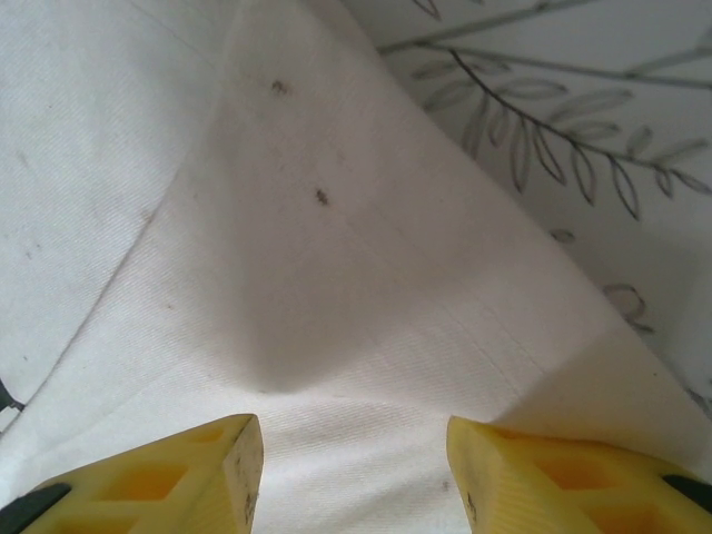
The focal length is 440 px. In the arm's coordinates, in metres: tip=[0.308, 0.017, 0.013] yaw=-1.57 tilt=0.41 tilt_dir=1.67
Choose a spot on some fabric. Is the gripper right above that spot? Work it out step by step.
Fabric: at (329, 277)
Going straight down, the gripper lands at: (368, 425)
Gap right in the picture ≈ -0.008 m
Gap up in the picture ≈ 0.035 m
Picture right, in the arm's axes = (cos(yaw), sin(yaw)) = (cos(-1.57), sin(-1.57)) = (0.001, -1.000)
Picture up, in the arm's axes = (-sin(yaw), cos(yaw)) = (1.000, 0.001)
Move = gap right × picture right + gap up × picture up = -0.008 × (0.001, -1.000) + 0.035 × (1.000, 0.001) = (0.035, 0.008) m
Target = tip + move = (0.308, 0.017) + (0.035, 0.008) = (0.343, 0.025) m
Distance to move = √(0.035² + 0.008²) = 0.036 m
Lined up (within 0.02 m)? 0.036 ≥ 0.02, so no
